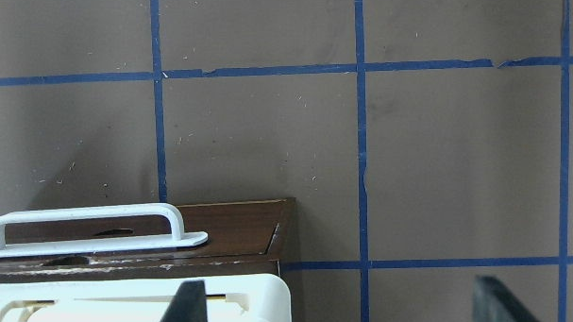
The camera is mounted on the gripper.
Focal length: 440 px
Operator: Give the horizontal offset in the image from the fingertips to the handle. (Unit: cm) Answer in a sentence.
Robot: The horizontal offset in the image from the tool tip to the handle is 13.4 centimeters left.
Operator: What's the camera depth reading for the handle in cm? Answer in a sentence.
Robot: From the viewpoint of this photo, the handle is 38.2 centimeters away.
